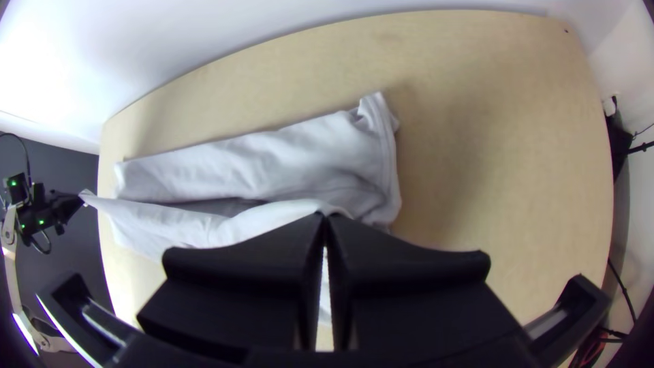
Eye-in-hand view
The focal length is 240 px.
In terms of distance to the camera, between pixel column 355, row 16 and pixel column 429, row 170 the larger belongs to pixel column 355, row 16.
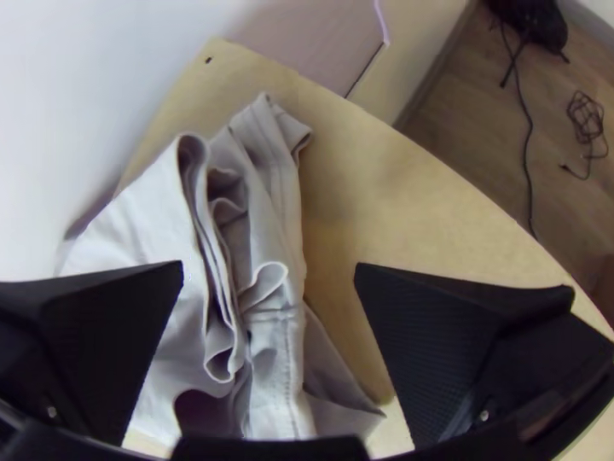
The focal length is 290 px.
In terms of distance to the camera, between pixel column 75, row 188 and pixel column 273, row 81 the larger belongs to pixel column 75, row 188.
